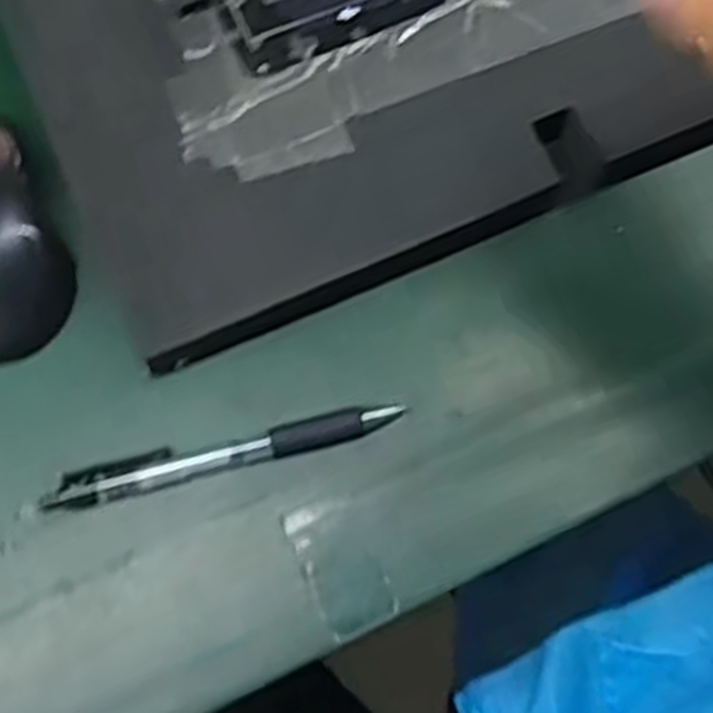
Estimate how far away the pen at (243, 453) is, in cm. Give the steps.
Edges: (41, 499), (405, 409)
Real span across the line of sight ≈ 14.5 cm
Span in the image = √((405 − 41)² + (499 − 409)²) = 375 px
Focal length ≈ 1020 px
Distance = focal length × real span / span in the image = 1020 × 14.5 / 375 = 39.4 cm
